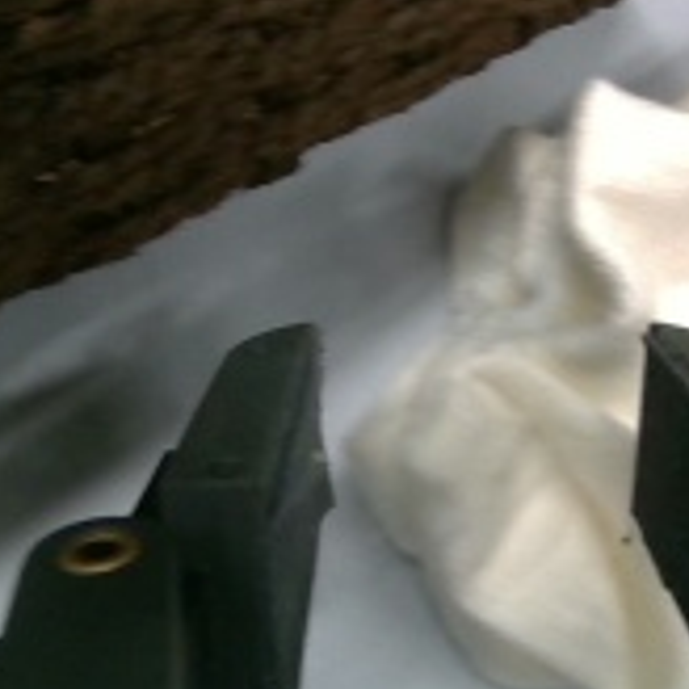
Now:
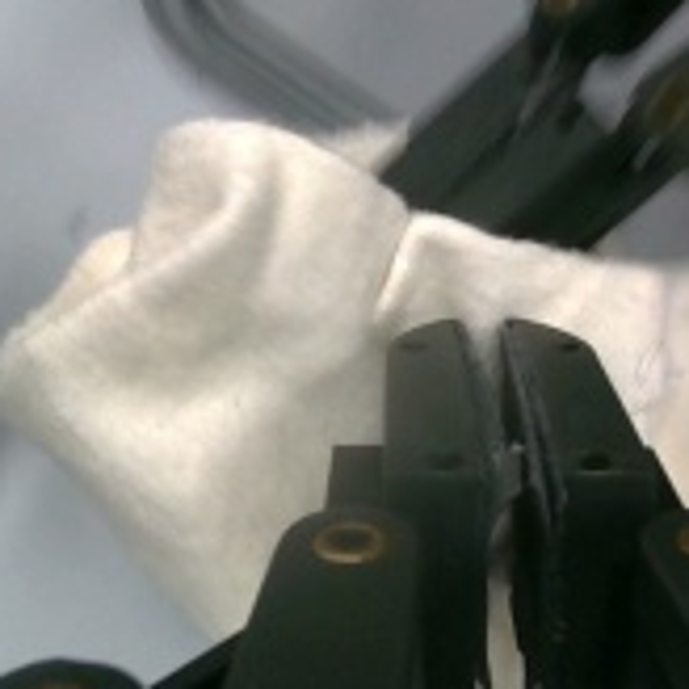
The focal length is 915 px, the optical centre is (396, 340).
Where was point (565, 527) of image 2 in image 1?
on the gripper
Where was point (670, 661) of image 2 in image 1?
on the gripper
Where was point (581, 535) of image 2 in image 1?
on the gripper
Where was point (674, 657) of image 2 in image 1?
on the gripper
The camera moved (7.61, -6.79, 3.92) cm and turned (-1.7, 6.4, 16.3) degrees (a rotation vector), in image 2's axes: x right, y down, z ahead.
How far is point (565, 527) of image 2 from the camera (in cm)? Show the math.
Same point in image 1: it moves with the camera, so can't triangulate
Depth ≈ 7.0 cm
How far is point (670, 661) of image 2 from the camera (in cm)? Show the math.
Same point in image 1: it moves with the camera, so can't triangulate
Depth ≈ 6.2 cm
